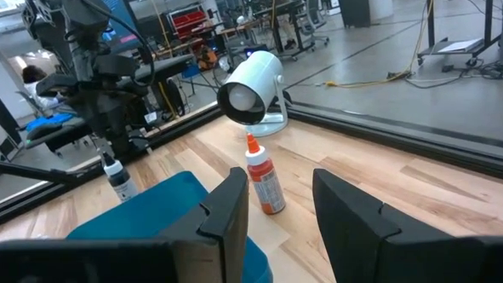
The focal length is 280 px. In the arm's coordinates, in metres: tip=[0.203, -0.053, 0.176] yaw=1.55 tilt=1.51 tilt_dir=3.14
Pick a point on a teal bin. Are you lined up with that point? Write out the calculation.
Teal bin: pixel (137, 219)
Going straight down, the gripper lands: below the image
Offset right in the image ~ -0.242 m
Offset up in the image ~ 0.236 m
Image right, in the arm's axes = (cos(yaw), sin(yaw)) = (cos(1.55), sin(1.55)) = (0.021, 1.000)
Image up, in the arm's axes = (-sin(yaw), cos(yaw)) = (-1.000, 0.021)
Move = offset right * image right + offset up * image up = -0.242 * (0.021, 1.000) + 0.236 * (-1.000, 0.021) = (-0.241, -0.237) m
New position = tip + move = (0.203, -0.053) + (-0.241, -0.237) = (-0.038, -0.290) m
Distance to move = sqrt((-0.241)**2 + (-0.237)**2) = 0.338 m
Lined up (within 0.02 m)? 0.338 >= 0.02, so no
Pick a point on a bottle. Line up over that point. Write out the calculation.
Bottle: pixel (264, 177)
Going straight down, the gripper lands: below the image
Offset right in the image ~ -0.033 m
Offset up in the image ~ 0.215 m
Image right, in the arm's axes = (cos(yaw), sin(yaw)) = (cos(1.55), sin(1.55)) = (0.021, 1.000)
Image up, in the arm's axes = (-sin(yaw), cos(yaw)) = (-1.000, 0.021)
Move = offset right * image right + offset up * image up = -0.033 * (0.021, 1.000) + 0.215 * (-1.000, 0.021) = (-0.216, -0.028) m
New position = tip + move = (0.203, -0.053) + (-0.216, -0.028) = (-0.013, -0.081) m
Distance to move = sqrt((-0.216)**2 + (-0.028)**2) = 0.218 m
Lined up to begin with (within 0.02 m)? 0.218 >= 0.02, so no
